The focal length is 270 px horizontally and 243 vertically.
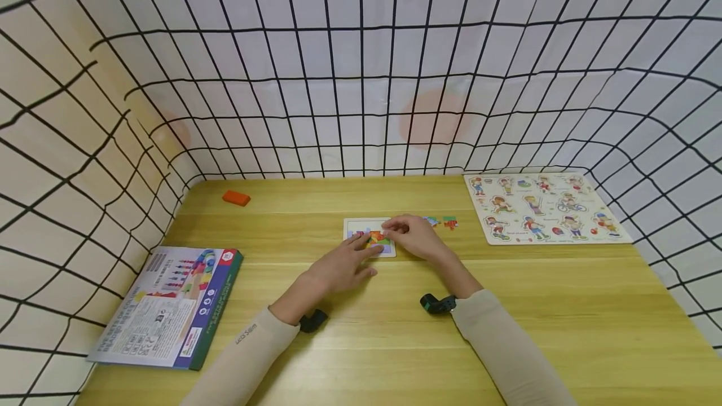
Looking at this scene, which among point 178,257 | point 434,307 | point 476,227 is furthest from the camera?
point 476,227

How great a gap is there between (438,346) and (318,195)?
431 millimetres

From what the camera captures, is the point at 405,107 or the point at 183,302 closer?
the point at 183,302

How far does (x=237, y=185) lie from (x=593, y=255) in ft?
2.664

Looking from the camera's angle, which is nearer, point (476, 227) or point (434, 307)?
point (434, 307)

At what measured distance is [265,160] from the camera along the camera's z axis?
677 mm

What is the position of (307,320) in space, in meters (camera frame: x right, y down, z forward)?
(-0.080, 0.217, 0.457)

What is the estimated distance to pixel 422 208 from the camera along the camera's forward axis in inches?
25.07

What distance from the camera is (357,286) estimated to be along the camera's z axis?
48.4cm

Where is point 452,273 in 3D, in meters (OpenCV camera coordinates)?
(0.165, 0.130, 0.460)

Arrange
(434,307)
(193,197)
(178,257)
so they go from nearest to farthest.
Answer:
(434,307) < (178,257) < (193,197)

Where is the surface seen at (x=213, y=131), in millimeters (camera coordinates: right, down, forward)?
(-313, -179, 601)

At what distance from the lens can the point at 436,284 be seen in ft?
1.672

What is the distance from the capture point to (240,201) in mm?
649

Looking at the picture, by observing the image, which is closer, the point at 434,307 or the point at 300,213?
the point at 434,307

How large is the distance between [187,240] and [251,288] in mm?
195

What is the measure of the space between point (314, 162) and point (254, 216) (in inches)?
7.92

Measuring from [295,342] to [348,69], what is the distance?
0.530 metres

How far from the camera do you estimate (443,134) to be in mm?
603

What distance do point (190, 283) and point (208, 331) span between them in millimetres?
101

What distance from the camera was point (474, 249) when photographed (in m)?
0.562

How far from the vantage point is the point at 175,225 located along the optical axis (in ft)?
2.011

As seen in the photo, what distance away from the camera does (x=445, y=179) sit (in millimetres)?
693
